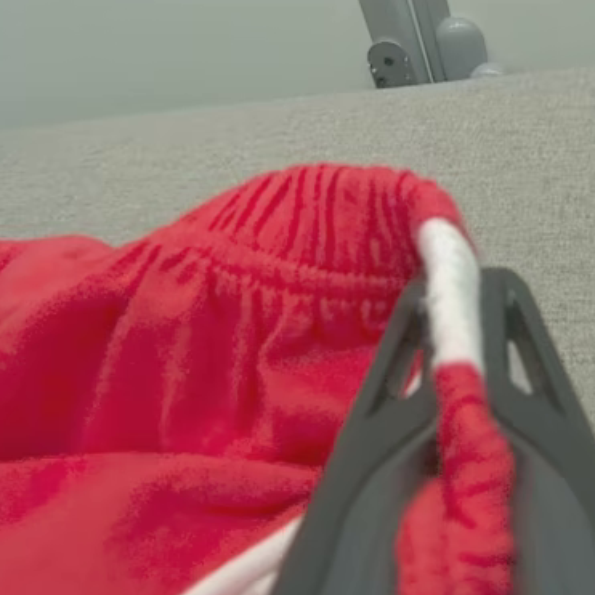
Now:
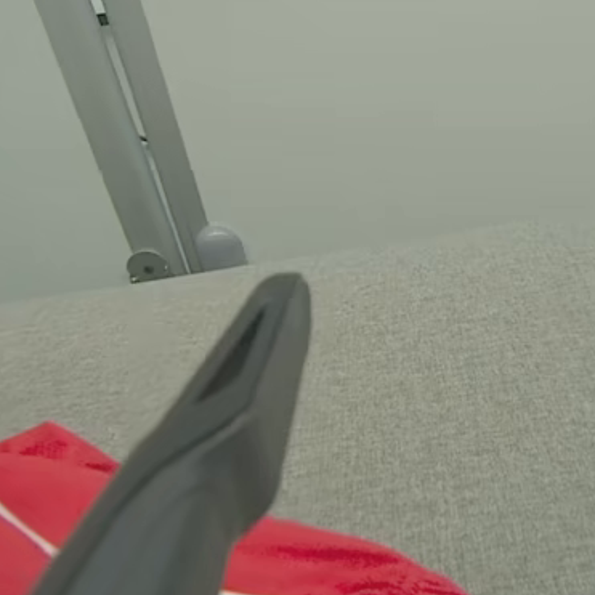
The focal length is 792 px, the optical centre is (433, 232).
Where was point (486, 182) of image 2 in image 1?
out of view
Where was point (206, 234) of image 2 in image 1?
[447, 26]
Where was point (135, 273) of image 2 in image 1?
[375, 64]
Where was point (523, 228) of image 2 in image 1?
out of view
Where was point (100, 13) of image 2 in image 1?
out of view
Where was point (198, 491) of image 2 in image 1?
on the gripper
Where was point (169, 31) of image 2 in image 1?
out of view
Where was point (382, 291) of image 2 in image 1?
out of view
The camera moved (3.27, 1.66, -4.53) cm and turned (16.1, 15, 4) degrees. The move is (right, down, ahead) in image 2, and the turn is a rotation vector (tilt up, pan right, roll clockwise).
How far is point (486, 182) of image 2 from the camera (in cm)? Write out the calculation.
In image 1: out of view, so can't triangulate
Depth ≈ 70.5 cm
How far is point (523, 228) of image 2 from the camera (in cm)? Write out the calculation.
In image 1: out of view, so can't triangulate
Depth ≈ 39.2 cm
